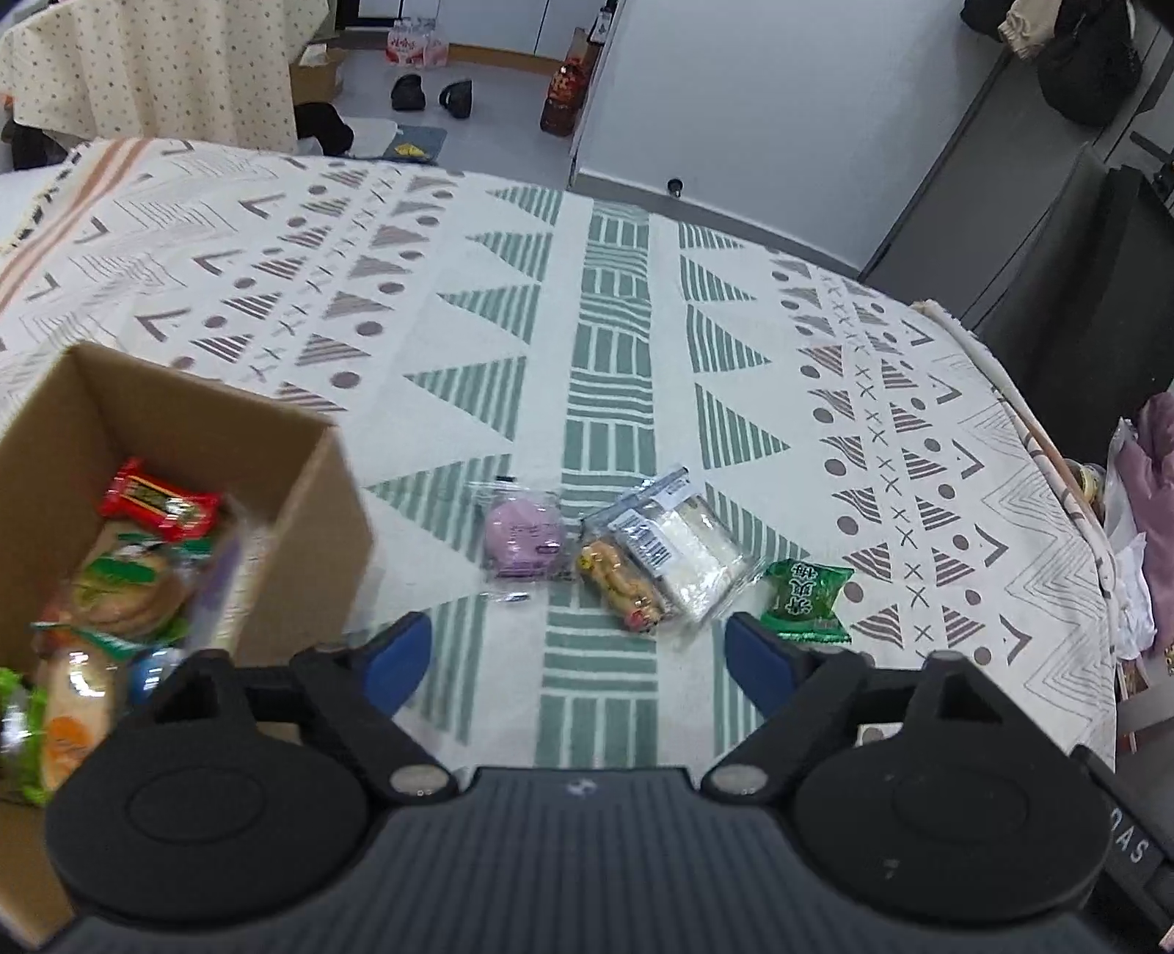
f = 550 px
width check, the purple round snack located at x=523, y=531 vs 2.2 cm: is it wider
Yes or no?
yes
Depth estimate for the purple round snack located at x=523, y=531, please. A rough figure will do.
I'd estimate 25 cm.
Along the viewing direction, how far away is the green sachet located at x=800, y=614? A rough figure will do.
Around 25 cm.
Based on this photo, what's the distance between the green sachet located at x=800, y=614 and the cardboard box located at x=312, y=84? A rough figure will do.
Somewhere around 196 cm.
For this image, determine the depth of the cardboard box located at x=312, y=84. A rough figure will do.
Looks like 125 cm.
